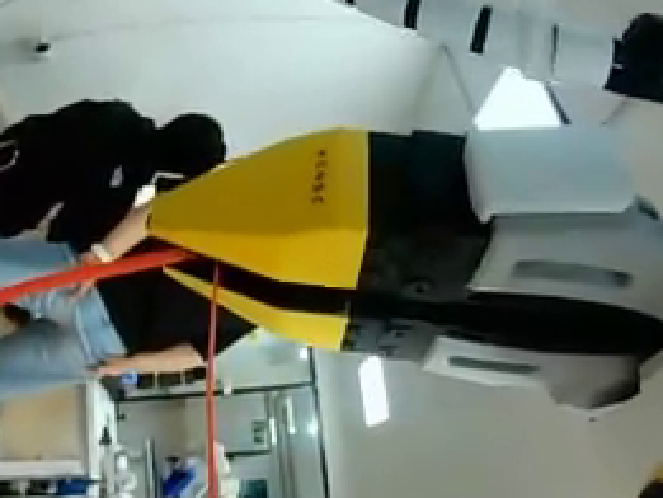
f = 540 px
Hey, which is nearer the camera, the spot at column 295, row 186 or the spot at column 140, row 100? spot at column 295, row 186
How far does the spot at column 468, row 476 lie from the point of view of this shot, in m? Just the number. 2.96
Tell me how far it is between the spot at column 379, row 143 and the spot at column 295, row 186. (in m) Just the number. 0.02
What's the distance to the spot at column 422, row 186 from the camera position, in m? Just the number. 0.10
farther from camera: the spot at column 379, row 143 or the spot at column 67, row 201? spot at column 67, row 201
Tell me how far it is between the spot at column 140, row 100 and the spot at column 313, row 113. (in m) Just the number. 1.10
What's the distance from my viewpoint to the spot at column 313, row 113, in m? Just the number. 3.45
